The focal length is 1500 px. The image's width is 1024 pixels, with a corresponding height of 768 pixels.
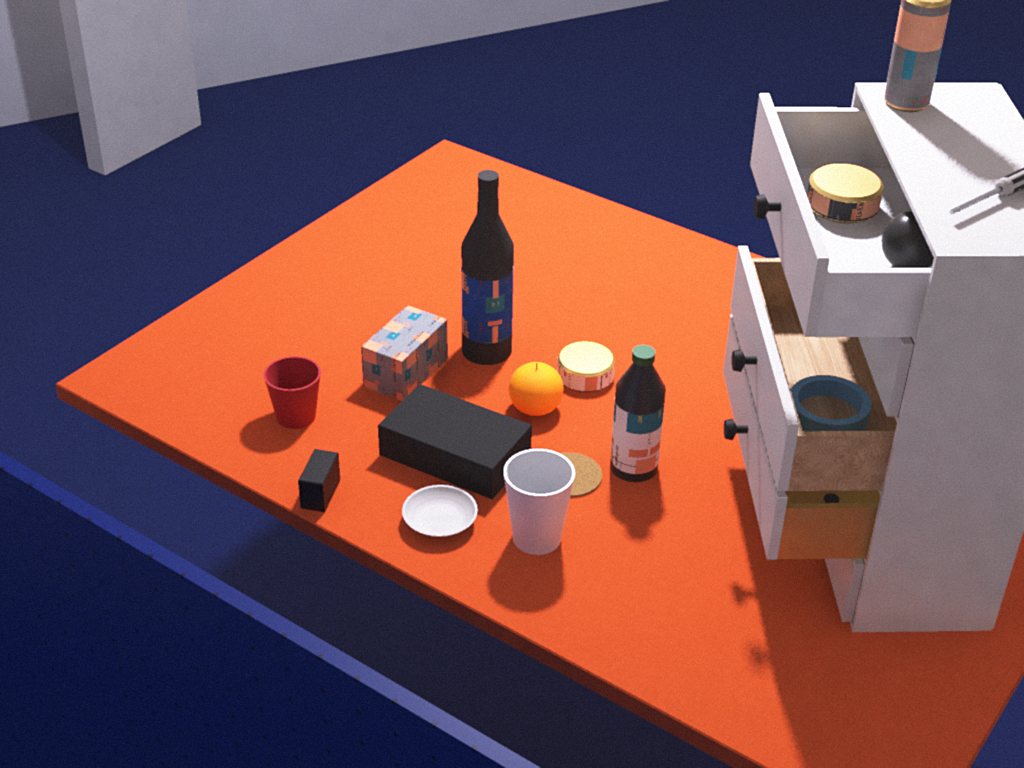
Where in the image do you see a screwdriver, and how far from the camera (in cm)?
(1000,188), 156.8 cm

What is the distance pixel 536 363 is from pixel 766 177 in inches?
19.30

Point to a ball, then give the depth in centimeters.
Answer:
(906,243), 161.0 centimeters

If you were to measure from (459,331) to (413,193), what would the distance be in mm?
422

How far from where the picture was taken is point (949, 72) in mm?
5106

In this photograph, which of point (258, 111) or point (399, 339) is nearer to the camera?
point (399, 339)

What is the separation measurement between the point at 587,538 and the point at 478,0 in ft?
11.814

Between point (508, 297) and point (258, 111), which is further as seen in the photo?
point (258, 111)

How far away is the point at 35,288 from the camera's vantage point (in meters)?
3.987

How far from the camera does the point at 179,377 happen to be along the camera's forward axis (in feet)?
7.196

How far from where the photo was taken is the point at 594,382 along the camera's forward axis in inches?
85.34

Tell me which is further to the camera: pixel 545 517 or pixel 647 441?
pixel 647 441

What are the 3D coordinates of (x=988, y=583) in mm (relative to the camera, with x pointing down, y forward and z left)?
(236, 1771, -563)

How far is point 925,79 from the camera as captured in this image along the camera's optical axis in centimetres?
170.1

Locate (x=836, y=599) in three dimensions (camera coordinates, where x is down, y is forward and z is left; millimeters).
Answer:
(265, 1845, -400)

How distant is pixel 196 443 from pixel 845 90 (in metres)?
3.462

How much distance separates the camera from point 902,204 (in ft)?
5.797

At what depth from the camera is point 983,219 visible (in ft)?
5.063

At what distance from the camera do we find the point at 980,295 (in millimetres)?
1516
